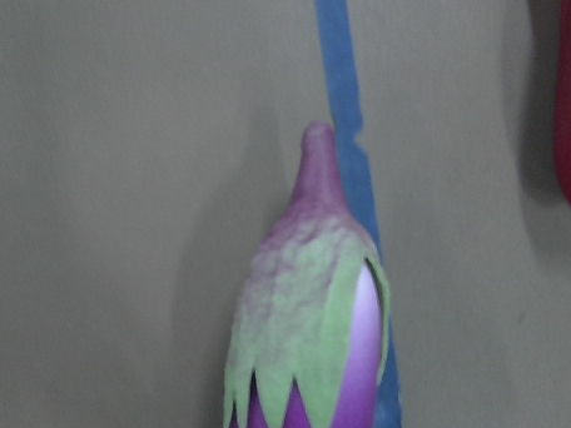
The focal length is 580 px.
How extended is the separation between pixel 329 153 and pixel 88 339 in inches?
3.65

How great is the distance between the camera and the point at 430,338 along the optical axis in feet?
0.595

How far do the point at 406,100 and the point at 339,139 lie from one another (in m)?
0.024

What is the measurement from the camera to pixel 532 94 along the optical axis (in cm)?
19.0

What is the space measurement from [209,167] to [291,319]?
0.224ft

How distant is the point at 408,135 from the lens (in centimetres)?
18.6

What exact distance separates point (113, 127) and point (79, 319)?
61 millimetres

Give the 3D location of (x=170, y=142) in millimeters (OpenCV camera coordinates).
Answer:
(-36, -23, 181)

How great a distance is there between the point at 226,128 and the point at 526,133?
9.4 cm

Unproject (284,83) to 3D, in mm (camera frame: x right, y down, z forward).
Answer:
(0, -41, 185)

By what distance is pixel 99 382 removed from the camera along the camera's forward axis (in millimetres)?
173

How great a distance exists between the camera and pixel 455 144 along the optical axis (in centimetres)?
18.7

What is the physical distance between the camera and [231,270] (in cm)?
17.9

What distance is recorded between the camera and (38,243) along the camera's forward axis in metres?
0.175

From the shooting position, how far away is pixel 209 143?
0.182 metres

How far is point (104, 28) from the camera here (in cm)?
18.2

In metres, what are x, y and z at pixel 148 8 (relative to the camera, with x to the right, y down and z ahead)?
(-0.043, -0.065, 0.184)

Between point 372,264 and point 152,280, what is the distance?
2.87 inches
